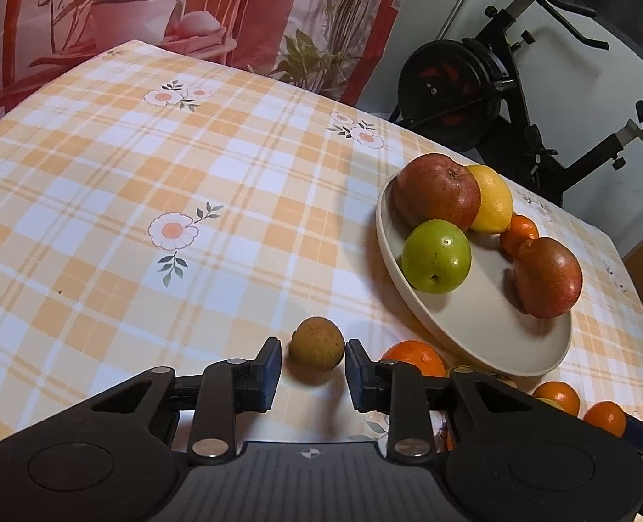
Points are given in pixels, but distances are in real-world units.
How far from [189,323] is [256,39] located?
62.5 cm

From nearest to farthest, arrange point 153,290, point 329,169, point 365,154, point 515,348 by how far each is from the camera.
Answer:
point 153,290 < point 515,348 < point 329,169 < point 365,154

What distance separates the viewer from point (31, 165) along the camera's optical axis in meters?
0.18

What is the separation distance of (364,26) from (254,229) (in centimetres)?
78.1

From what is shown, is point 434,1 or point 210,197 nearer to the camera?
point 210,197

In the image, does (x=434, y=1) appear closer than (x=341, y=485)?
No

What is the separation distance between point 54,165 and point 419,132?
4.516ft

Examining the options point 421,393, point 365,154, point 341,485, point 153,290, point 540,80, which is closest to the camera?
point 341,485

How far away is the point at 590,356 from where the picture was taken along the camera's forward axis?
9.97 inches

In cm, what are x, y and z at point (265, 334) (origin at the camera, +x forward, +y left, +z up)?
(17.6, 2.9, -3.9)

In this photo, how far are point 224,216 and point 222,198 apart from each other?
1.8 cm

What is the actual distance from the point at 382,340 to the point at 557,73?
1.46 meters

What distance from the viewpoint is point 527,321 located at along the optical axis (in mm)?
244

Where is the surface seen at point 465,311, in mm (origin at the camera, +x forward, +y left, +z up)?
(228, -103, -35)

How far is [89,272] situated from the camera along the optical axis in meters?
0.16

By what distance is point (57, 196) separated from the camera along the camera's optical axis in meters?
0.18

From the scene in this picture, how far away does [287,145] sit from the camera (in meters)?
0.29

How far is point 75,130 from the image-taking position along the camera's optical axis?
220mm

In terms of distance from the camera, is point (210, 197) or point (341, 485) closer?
point (341, 485)

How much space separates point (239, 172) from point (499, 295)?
0.739 ft

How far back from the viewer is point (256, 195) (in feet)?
0.77

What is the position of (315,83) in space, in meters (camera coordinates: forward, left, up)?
(0.784, 0.012, 0.447)

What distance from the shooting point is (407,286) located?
18.9 centimetres
